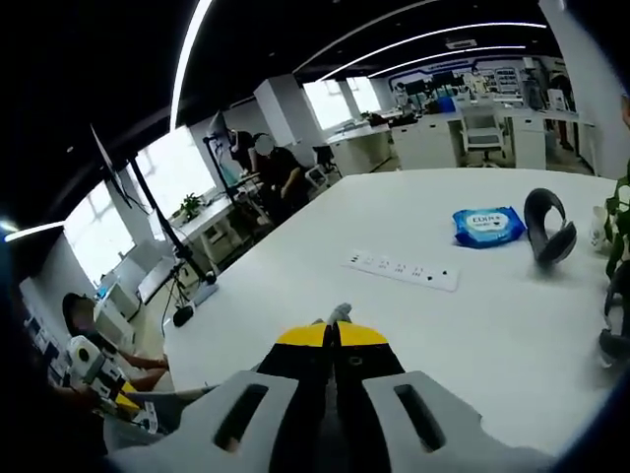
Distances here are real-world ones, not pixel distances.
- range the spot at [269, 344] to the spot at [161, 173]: 4.50 meters
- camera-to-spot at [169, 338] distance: 0.48 meters
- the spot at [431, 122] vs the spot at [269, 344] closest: the spot at [269, 344]
